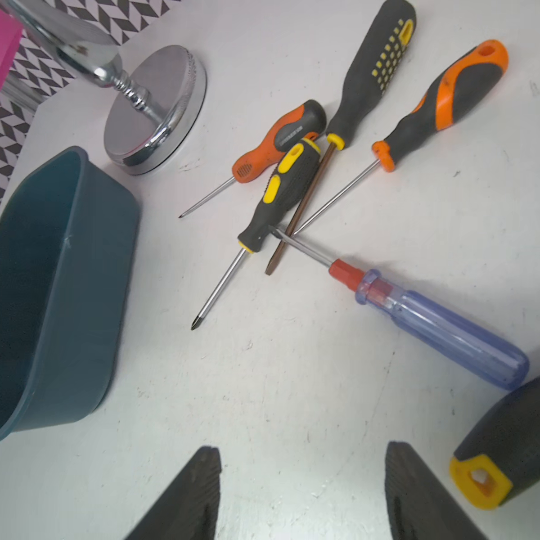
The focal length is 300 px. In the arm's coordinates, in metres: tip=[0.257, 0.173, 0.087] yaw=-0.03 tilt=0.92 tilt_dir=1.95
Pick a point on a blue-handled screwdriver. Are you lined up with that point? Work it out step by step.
Blue-handled screwdriver: at (436, 328)
Spot straight below the gripper: (351, 433)
Offset right in the picture ≈ 0.048 m
Offset up in the picture ≈ 0.045 m
Picture right, in the arm's axes = (cos(yaw), sin(yaw)) = (cos(-0.03), sin(-0.03)) = (1.000, -0.030)
Picture up, in the arm's axes = (-sin(yaw), cos(yaw)) = (0.030, 1.000)
Move = offset right · picture right + offset up · picture up = 0.048 · (1.000, -0.030) + 0.045 · (0.030, 1.000) = (0.049, 0.044) m
New position = tip + move = (0.257, 0.173) + (0.049, 0.044) = (0.306, 0.217) m
Length of the move = √(0.049² + 0.044²) = 0.066 m
Lined up (within 0.02 m)? 0.066 ≥ 0.02, so no
